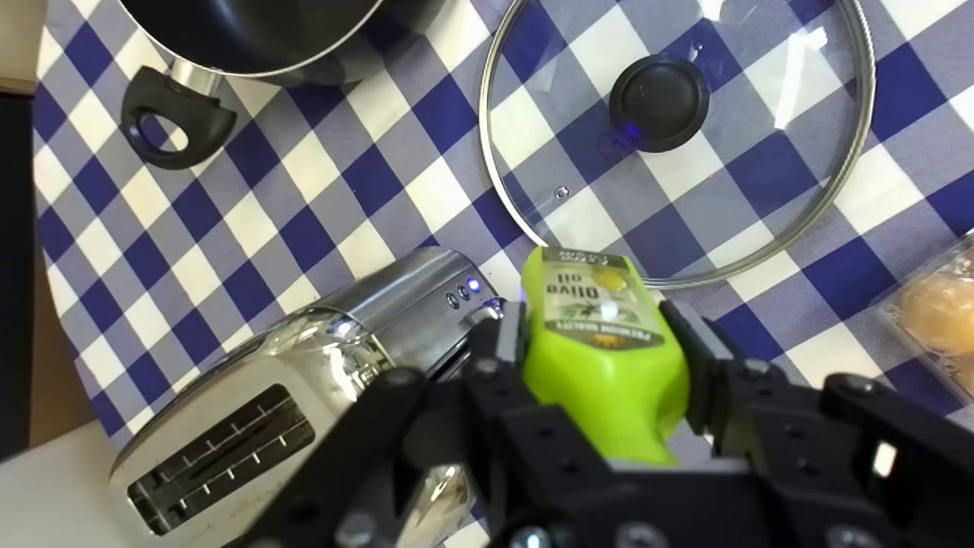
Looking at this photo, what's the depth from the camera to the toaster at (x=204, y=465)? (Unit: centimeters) 34.2
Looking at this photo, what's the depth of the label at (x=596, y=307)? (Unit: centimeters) 15.8
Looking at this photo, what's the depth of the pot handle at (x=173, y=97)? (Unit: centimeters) 36.8
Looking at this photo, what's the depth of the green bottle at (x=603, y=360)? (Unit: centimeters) 13.5
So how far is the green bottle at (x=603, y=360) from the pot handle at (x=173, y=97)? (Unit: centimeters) 35.8
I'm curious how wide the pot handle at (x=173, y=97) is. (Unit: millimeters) 65
